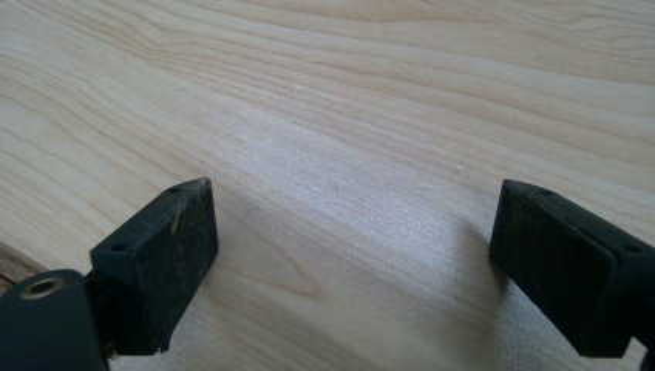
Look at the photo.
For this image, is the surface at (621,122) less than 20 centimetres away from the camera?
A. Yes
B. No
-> A
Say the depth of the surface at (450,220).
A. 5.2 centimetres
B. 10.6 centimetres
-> B
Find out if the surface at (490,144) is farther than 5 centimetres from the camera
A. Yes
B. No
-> A
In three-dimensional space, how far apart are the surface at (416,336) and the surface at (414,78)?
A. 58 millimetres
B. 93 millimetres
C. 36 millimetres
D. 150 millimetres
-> B
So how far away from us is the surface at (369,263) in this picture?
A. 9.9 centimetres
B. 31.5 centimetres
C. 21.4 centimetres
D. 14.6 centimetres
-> A
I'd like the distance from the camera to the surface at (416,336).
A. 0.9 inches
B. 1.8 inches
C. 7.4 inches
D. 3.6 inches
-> D
